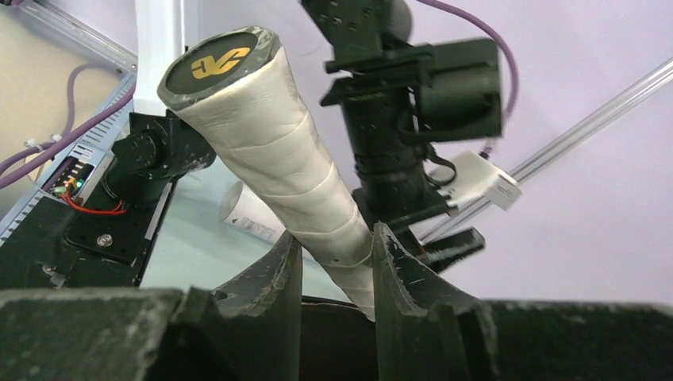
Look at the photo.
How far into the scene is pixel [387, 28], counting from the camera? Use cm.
23.5 cm.

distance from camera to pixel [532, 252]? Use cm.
79.0 cm.

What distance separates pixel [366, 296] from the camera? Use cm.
15.3 cm.

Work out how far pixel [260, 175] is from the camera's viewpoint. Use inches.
3.8 in.

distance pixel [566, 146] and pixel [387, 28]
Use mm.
780 mm.

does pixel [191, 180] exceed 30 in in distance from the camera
No.

